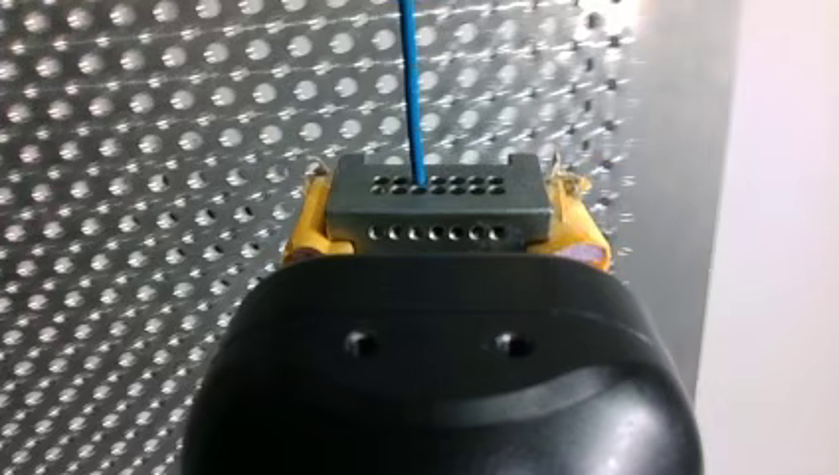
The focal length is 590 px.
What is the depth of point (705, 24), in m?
0.287
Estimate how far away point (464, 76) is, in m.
0.294
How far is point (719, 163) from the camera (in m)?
0.312
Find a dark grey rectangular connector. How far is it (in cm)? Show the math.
Position in the image: (481, 210)
Endpoints: (329, 203), (549, 203)
Apparent span = 549 - 329 = 220 px
True span ~ 4.7 cm
Depth = focal length * true span / apparent span = 590 * 4.7 / 220 = 12.6 cm
